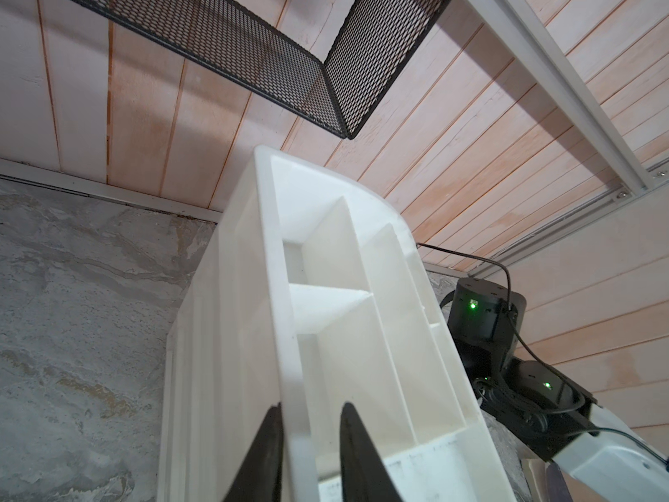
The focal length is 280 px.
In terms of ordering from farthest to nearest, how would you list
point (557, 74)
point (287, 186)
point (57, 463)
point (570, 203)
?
point (570, 203) → point (557, 74) → point (57, 463) → point (287, 186)

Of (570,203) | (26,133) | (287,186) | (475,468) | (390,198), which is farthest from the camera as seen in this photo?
(570,203)

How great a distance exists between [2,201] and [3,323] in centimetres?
13.0

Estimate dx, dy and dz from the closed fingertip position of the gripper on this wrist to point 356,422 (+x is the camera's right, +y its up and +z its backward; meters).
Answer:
(0.014, 0.005, 0.011)

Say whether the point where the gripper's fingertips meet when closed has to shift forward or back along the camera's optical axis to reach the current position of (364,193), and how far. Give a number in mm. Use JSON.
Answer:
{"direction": "forward", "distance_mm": 100}

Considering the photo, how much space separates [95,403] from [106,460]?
4.6cm

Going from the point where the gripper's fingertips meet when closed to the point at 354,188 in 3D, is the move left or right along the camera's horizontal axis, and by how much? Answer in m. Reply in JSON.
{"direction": "right", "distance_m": 0.020}

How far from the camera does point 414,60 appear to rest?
0.349m

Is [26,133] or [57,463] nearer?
[57,463]

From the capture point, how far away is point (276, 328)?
100 millimetres

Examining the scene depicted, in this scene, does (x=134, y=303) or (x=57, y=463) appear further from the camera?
(x=134, y=303)

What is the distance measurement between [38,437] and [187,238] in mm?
232

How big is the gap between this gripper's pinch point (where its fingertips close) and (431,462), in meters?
0.129

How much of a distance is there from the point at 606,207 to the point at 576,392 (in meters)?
0.530

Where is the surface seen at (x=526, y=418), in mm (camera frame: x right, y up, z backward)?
(186, -154, -288)

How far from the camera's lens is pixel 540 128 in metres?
0.482

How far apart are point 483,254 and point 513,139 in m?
0.369

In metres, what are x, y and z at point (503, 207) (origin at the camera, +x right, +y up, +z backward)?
(0.357, 0.086, -0.636)

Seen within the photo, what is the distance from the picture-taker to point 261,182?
5.12 inches

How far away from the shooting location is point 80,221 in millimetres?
303

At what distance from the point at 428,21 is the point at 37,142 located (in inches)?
16.52

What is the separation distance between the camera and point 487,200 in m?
0.601

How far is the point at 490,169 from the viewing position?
20.91 inches

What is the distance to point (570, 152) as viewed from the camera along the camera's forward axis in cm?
54.3

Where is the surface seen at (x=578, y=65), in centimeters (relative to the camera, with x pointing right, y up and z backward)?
(31.9, 22.9, -40.4)

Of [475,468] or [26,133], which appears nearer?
[475,468]

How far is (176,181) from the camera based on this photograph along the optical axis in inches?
15.22
